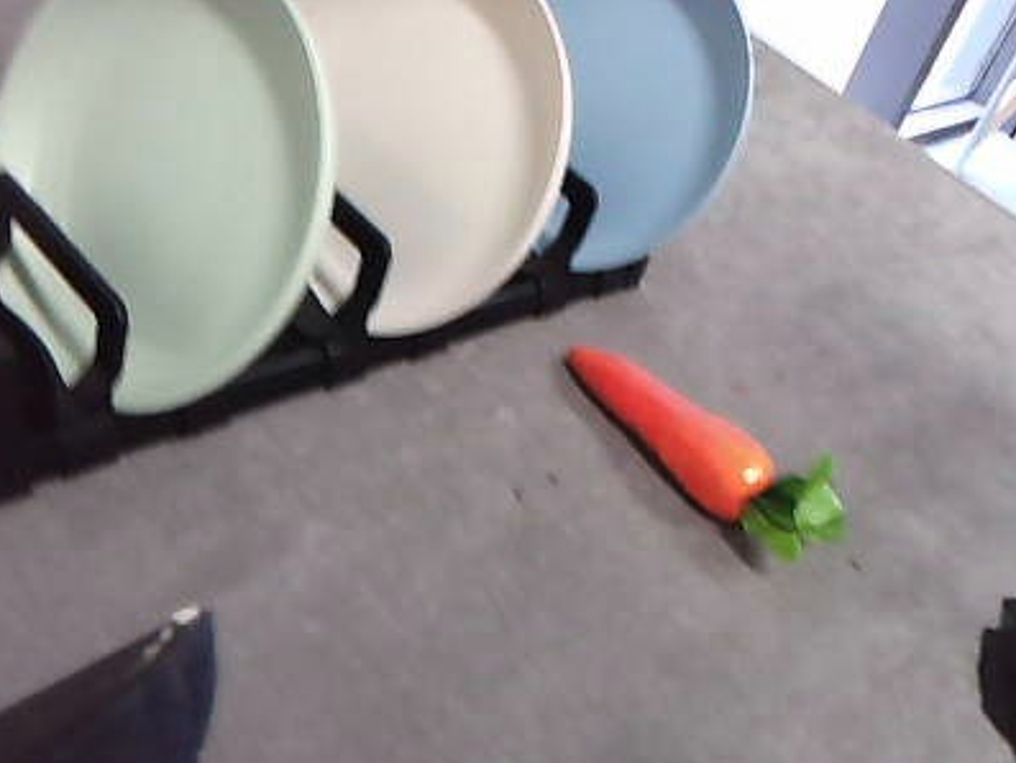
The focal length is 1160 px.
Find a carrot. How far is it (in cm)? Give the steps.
Pixel: (720, 464)
Opposite edges: (602, 406), (843, 524)
Size in the image = √((843 - 602)² + (524 - 406)²) = 268 px
Actual size ≈ 14.1 cm
Depth = focal length · actual size / size in the image = 1160 · 14.1 / 268 = 61.0 cm
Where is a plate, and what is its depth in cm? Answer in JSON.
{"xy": [162, 111], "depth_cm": 51.9}
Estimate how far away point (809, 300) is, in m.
0.794
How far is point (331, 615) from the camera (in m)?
0.479
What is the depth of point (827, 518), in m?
0.582
